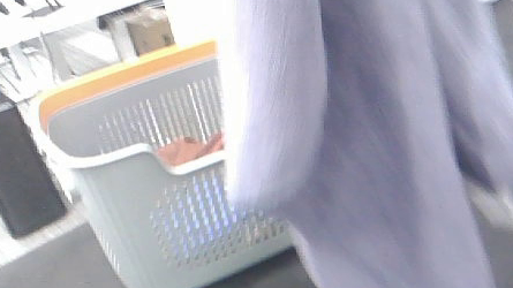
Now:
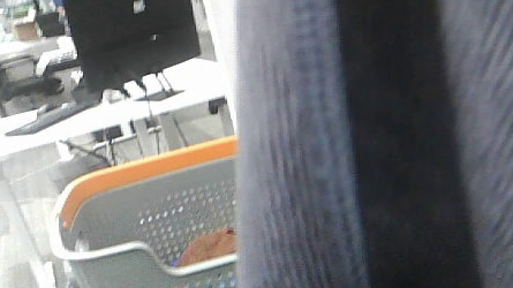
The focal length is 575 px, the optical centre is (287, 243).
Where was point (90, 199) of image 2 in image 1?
[54, 116]
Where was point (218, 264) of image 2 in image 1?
[212, 162]
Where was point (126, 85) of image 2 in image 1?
[2, 1]
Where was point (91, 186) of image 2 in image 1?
[52, 103]
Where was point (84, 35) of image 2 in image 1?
out of view
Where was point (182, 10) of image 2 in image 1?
out of view
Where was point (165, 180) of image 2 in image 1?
[120, 93]
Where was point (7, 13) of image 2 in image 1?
out of view
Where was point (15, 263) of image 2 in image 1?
out of view
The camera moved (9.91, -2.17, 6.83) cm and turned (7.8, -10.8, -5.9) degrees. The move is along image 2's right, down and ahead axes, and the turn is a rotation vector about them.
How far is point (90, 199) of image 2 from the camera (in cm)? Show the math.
In image 1: (54, 116)
Lens distortion: small
With the camera's turn undone = (54, 116) rotated by (-7.8, 10.8, 5.9) degrees = (185, 185)
Parallax in x = 185 - 90 = 95 px
Pixels from centre = 185 - 287 = -102 px
Depth = (focal length * move right - pixels from centre * move ahead) / parallax = (575 * 9.91 - (-102) * 6.83) / 95 = (5698.25 - (-696.66)) / 95 = 6394.91 / 95 = 67.3 cm
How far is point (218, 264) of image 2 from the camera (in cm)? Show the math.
In image 1: (212, 162)
Lens distortion: small
With the camera's turn undone = (212, 162) rotated by (-7.8, 10.8, 5.9) degrees = (326, 240)
Parallax in x = 326 - 218 = 108 px
Pixels from centre = 326 - 287 = 39 px
Depth = (focal length * move right - pixels from centre * move ahead) / parallax = (575 * 9.91 - 39 * 6.83) / 108 = (5698.25 - 266.37) / 108 = 5431.88 / 108 = 50.3 cm
